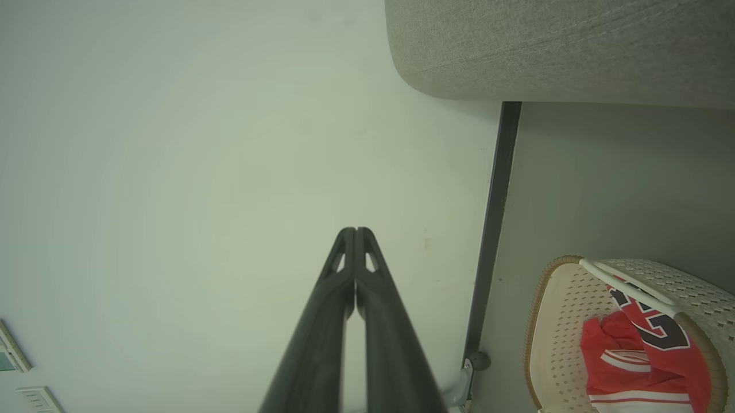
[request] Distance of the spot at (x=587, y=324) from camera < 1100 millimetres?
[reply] yes
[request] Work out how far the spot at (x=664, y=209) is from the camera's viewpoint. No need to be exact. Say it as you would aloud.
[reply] three hundred eighty-one millimetres
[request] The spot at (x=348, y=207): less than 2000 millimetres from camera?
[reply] yes
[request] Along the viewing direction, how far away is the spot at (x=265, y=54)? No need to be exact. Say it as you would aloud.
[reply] four hundred ninety-six millimetres
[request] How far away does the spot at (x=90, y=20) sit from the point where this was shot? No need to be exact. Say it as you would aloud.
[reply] four hundred twelve millimetres
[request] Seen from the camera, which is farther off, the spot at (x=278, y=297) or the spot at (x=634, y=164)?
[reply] the spot at (x=278, y=297)
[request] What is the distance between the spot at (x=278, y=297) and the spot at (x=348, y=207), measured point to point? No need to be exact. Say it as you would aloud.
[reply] three hundred three millimetres
